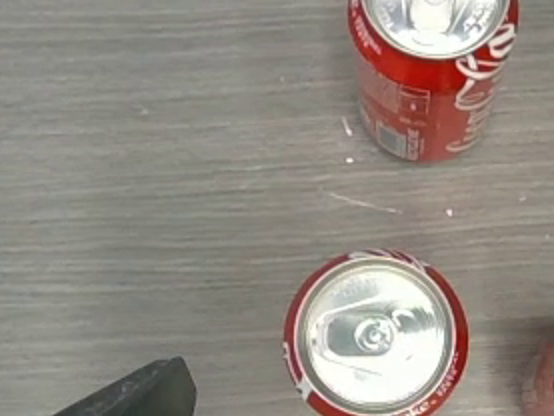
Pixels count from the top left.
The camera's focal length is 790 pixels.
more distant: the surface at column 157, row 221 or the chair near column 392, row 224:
not in frame
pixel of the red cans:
column 379, row 341
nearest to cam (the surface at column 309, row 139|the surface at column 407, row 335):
surface at column 407, row 335
